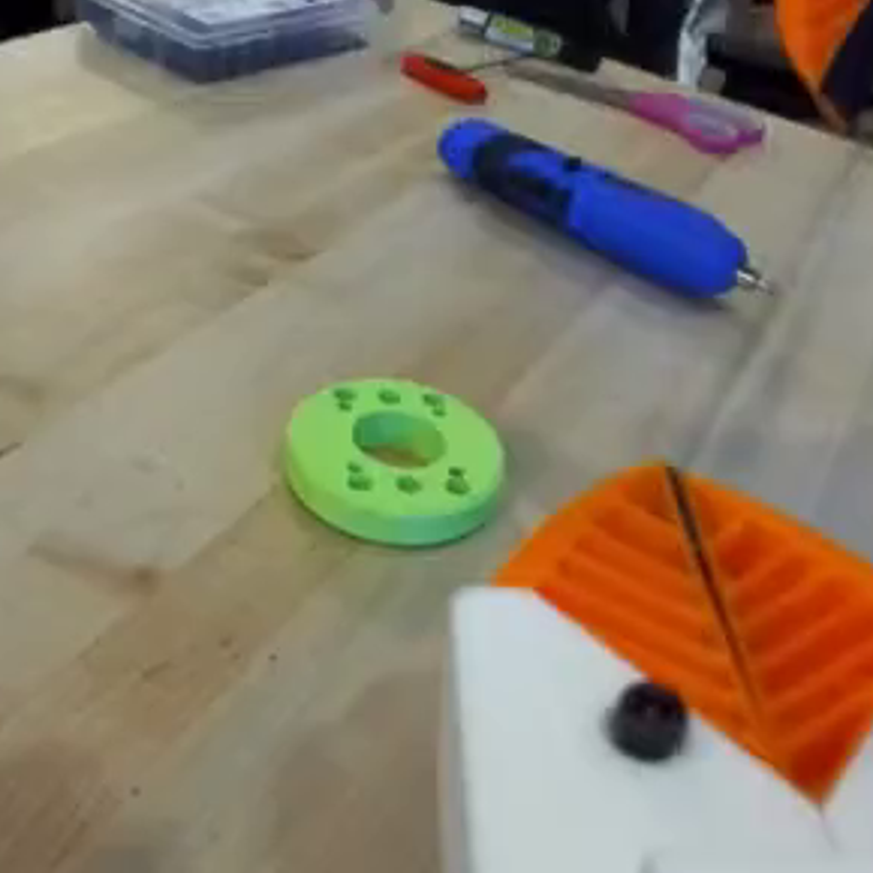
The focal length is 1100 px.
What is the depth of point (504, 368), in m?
0.533
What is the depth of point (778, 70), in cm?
136.4
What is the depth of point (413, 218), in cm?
64.9
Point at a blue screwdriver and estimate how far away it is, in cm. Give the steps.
Location: (594, 203)
Edge pixels: (580, 245), (615, 175)
Span in pixels = sqrt((615 - 580)^2 + (245 - 175)^2) = 78 px
Real span: about 4.4 cm
Distance from the camera = focal length * real span / span in pixels = 1100 * 4.4 / 78 = 62.1 cm
